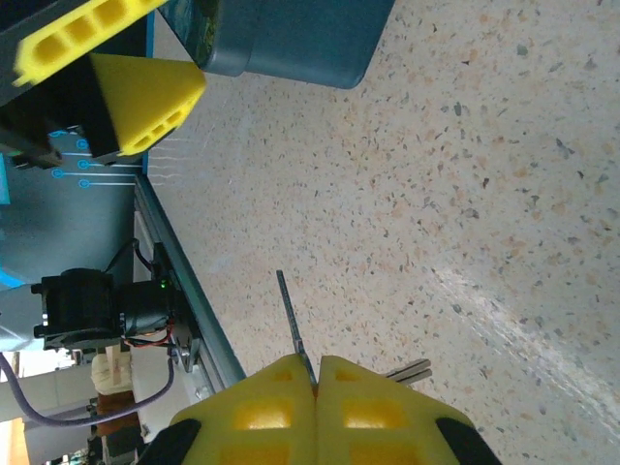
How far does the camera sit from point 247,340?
12.47 inches

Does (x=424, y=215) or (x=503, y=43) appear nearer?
(x=503, y=43)

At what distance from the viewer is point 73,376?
5.479 metres

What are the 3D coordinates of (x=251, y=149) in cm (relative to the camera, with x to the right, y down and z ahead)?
(-4.5, -6.5, 28.6)

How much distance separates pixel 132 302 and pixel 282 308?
0.918 ft

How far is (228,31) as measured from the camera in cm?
13.3

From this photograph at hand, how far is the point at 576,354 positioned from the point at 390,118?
11.2cm

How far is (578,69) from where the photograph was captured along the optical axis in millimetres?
106

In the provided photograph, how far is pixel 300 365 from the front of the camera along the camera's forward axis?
0.084 metres

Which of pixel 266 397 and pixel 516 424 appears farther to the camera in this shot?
pixel 516 424

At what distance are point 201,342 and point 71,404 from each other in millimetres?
6364

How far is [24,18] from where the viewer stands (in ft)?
0.329

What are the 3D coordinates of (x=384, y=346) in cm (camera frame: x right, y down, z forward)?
(3.5, 5.2, 18.0)

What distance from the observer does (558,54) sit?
0.110 metres

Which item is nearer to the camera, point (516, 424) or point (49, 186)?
point (516, 424)

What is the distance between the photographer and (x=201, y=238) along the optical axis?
1.319ft

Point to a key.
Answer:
[293, 325]

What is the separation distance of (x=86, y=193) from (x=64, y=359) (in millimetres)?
6106
